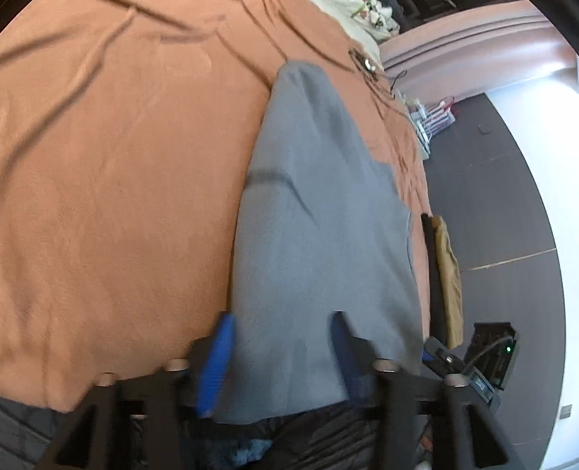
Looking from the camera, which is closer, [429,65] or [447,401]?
[447,401]

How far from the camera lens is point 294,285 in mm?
162

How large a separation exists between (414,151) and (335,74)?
372 mm

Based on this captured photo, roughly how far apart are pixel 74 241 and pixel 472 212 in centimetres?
174.0

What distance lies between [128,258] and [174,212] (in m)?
0.038

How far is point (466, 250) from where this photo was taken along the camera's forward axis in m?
1.242

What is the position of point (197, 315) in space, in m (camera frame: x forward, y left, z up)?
(0.125, 0.050, -0.044)

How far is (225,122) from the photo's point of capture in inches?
7.12

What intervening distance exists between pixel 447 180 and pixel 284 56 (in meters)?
1.589

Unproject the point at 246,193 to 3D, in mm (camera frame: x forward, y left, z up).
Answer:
(167, 29, 29)

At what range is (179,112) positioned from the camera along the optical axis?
0.151 meters

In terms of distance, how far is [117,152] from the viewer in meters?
0.108

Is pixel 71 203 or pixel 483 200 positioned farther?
pixel 483 200

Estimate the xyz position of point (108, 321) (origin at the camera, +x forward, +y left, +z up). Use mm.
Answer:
(90, 86, -40)

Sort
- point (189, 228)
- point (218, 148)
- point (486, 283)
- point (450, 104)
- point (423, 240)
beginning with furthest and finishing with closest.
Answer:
point (450, 104) → point (486, 283) → point (423, 240) → point (218, 148) → point (189, 228)

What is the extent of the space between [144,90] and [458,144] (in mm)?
1947

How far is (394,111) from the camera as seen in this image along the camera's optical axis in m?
0.650

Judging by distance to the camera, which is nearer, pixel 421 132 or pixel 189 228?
pixel 189 228

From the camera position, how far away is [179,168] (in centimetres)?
14.0

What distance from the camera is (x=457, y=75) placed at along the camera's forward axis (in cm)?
118.7

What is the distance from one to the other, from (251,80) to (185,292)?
221 millimetres

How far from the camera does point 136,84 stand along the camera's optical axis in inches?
4.84

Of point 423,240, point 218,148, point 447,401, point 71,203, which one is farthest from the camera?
point 423,240
